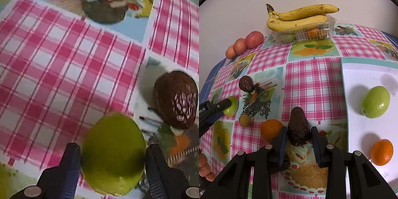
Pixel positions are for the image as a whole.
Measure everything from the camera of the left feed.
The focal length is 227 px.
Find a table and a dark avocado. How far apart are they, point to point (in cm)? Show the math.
Table: pixel (48, 51), depth ≈ 16.7 cm
Dark avocado: pixel (175, 102), depth ≈ 15.5 cm
Offset in the image plane ≈ 10.1 cm
Depth offset = 16.7 - 15.5 = 1.2 cm
Straight-line distance = √(offset in the image plane² + depth offset²) = √(10.1² + 1.2²) = 10.2 cm
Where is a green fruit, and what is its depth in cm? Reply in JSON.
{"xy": [113, 154], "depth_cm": 11.5}
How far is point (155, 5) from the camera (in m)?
0.23
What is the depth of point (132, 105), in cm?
17.1
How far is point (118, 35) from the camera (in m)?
0.19
